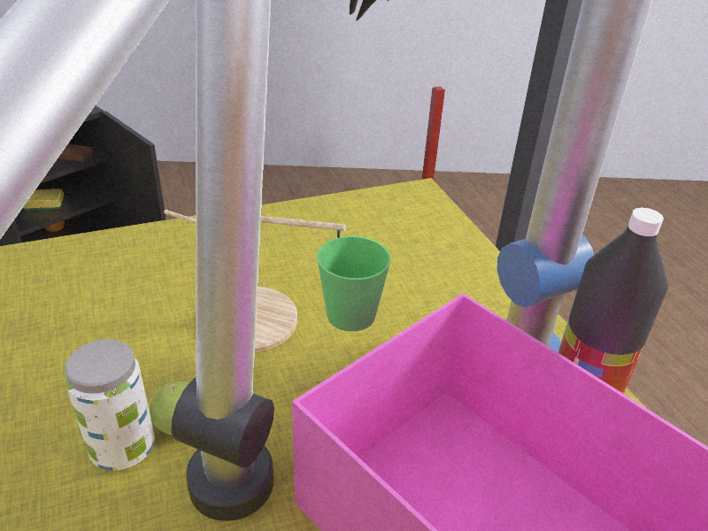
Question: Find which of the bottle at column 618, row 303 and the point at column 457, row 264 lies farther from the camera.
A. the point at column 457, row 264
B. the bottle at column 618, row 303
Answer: A

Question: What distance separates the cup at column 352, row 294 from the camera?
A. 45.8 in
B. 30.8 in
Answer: B

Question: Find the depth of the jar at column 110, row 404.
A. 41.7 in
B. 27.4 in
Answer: B

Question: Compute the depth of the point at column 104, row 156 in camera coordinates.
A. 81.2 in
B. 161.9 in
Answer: A

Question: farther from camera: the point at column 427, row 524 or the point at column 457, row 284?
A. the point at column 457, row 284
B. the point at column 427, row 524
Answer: A

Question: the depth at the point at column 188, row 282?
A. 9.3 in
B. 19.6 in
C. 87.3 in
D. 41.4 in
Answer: D

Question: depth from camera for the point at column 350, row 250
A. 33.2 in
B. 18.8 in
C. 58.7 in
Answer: A

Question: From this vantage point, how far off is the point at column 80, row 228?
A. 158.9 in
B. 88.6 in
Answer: B

